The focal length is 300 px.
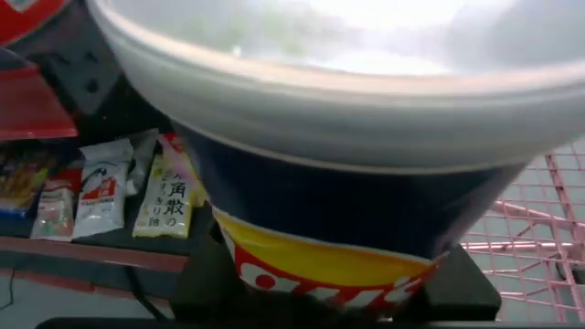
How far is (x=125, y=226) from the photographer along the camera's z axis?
623 mm

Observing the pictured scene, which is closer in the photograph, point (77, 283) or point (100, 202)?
point (100, 202)

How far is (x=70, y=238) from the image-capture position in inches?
25.66

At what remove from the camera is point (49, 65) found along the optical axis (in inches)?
6.03

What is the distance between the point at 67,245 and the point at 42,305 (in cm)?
78.7

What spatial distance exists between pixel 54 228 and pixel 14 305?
89.7 cm

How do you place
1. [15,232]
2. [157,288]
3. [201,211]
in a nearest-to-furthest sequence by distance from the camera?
1. [201,211]
2. [15,232]
3. [157,288]

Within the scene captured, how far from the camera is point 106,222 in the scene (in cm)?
62.6

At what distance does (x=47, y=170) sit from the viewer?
769 millimetres

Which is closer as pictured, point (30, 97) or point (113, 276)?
point (30, 97)

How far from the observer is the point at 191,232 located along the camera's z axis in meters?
0.57

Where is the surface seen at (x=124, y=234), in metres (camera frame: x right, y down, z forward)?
(-0.337, 0.142, 0.613)

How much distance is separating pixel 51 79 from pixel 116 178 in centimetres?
56.0

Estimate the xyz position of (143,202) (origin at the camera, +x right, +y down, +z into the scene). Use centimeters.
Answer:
(-29.8, 7.6, 61.0)

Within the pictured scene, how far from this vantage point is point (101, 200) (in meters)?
0.64

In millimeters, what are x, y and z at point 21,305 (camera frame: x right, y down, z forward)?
(-1067, 560, 1198)

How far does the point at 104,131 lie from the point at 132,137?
12.2cm

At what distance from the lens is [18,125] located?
0.588 feet

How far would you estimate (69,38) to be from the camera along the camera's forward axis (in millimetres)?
158

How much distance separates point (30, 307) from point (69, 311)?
19.8cm

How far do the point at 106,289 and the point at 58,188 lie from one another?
1.715ft

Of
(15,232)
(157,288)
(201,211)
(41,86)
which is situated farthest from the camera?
(157,288)
